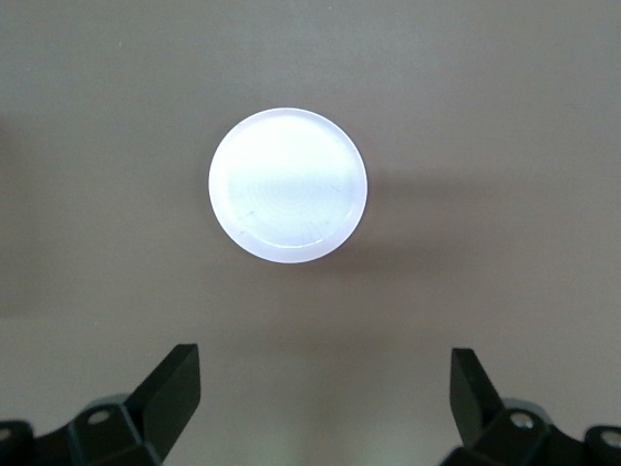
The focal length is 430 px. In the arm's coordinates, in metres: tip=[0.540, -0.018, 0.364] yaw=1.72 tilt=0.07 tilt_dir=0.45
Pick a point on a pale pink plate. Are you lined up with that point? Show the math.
Pale pink plate: pixel (288, 186)
Going straight down, the gripper lands at: (338, 197)
Error right in the image: about -0.060 m
Error up in the image: about 0.014 m
Image right, in the arm's axes = (cos(yaw), sin(yaw)) = (cos(1.72), sin(1.72)) = (-0.149, 0.989)
Image up, in the arm's axes = (-sin(yaw), cos(yaw)) = (-0.989, -0.149)
Move = error right * image right + error up * image up = -0.060 * (-0.149, 0.989) + 0.014 * (-0.989, -0.149) = (-0.005, -0.061) m
Goal = tip + move = (0.540, -0.018) + (-0.005, -0.061) = (0.535, -0.079) m
Distance to move = sqrt((-0.005)^2 + (-0.061)^2) = 0.061 m
Lined up (within 0.02 m)? 0.061 >= 0.02, so no
